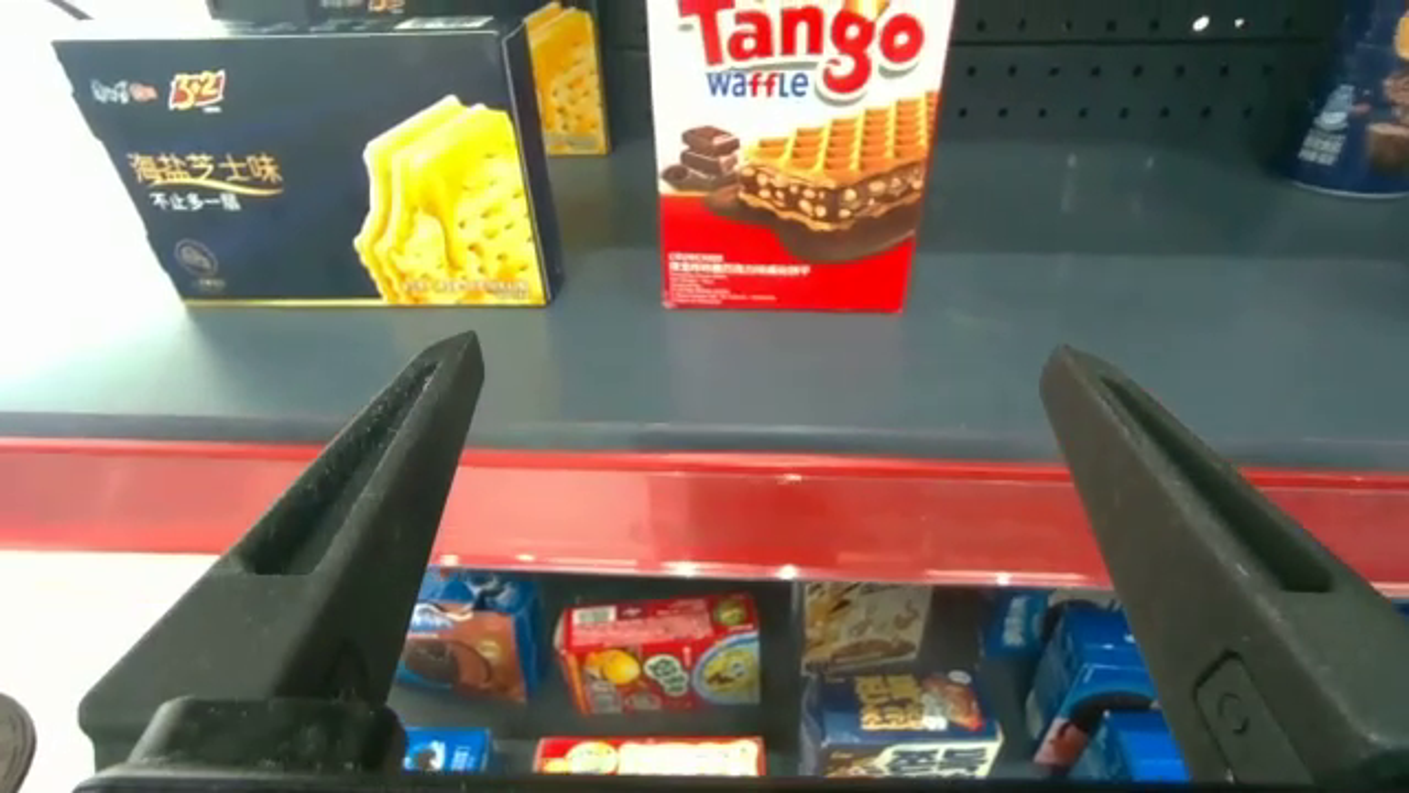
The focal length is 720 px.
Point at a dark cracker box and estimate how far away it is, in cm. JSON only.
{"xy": [331, 164], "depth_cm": 26.6}
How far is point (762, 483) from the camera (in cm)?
23.0
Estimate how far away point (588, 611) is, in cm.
57.0
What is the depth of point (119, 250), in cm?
35.7
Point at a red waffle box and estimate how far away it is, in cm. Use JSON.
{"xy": [798, 150], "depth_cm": 25.0}
